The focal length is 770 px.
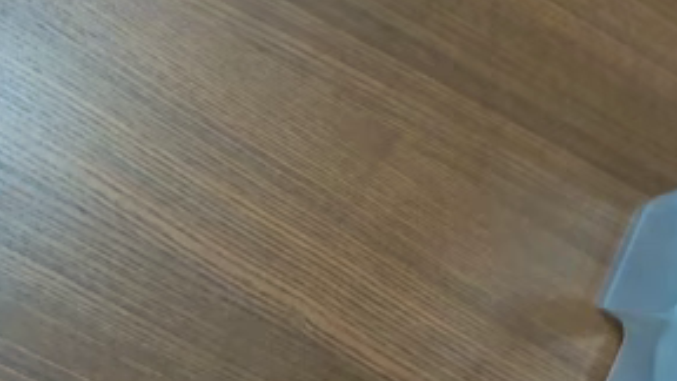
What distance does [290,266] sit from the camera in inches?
13.33

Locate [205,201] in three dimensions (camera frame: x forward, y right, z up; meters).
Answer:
(0.335, -0.058, -0.004)

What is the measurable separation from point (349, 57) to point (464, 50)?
0.189ft

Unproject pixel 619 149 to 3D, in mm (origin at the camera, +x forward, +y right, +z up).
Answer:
(379, 140, 21)

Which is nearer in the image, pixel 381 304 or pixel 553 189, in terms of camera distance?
pixel 381 304

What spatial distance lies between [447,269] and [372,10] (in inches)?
5.00

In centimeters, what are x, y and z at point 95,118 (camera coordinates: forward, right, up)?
(32.9, -10.5, 3.1)

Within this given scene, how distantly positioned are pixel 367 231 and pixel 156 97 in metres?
0.112

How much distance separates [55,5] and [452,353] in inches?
9.25

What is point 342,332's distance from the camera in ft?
1.114

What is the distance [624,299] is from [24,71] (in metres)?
0.291

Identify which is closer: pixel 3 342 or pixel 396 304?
pixel 3 342

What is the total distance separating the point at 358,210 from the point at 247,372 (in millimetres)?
86

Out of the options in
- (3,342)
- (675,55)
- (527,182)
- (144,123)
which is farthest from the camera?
(675,55)

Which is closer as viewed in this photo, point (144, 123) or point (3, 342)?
point (3, 342)

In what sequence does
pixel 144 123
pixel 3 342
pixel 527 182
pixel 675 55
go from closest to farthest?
pixel 3 342 < pixel 144 123 < pixel 527 182 < pixel 675 55

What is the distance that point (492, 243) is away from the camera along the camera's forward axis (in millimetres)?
359

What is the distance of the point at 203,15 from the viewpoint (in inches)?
13.58

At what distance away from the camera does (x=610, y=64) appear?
38.4 cm

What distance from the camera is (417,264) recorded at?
13.81 inches

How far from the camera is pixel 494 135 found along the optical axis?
36.6cm

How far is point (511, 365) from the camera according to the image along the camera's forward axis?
0.353m

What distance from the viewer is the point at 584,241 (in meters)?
0.369
